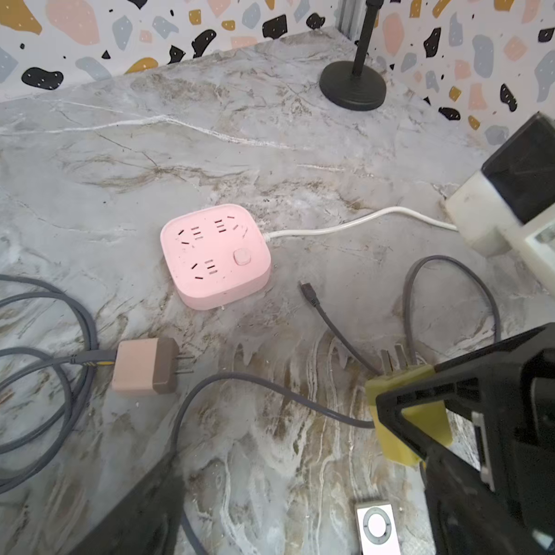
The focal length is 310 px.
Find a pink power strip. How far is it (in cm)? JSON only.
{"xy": [217, 255], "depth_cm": 31.1}
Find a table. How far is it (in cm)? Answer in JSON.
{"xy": [55, 144], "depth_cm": 39.1}
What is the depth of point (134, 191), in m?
0.373
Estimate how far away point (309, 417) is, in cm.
28.0
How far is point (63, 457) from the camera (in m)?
0.242
